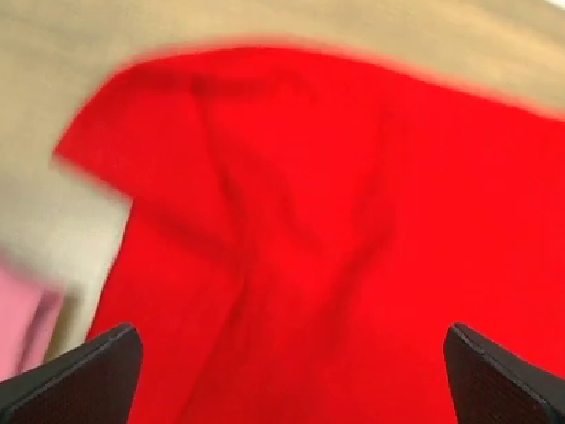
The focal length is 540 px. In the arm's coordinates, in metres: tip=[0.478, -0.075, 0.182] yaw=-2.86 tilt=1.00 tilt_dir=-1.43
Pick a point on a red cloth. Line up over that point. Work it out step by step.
Red cloth: at (338, 207)
Where the gripper would land: (241, 332)
Offset right in the image: about 0.056 m
Offset up in the image: about 0.073 m
Image right, in the arm's axes = (cos(yaw), sin(yaw)) = (cos(-2.86), sin(-2.86)) = (-0.961, -0.278)
Image up, in the arm's axes = (-sin(yaw), cos(yaw)) = (0.278, -0.961)
Move = offset right * image right + offset up * image up = 0.056 * (-0.961, -0.278) + 0.073 * (0.278, -0.961) = (-0.034, -0.086) m
Goal = tip + move = (0.478, -0.075) + (-0.034, -0.086) = (0.444, -0.161) m
Distance to move = sqrt((-0.034)^2 + (-0.086)^2) = 0.092 m
Lined up already (within 0.02 m)? 0.092 >= 0.02, so no
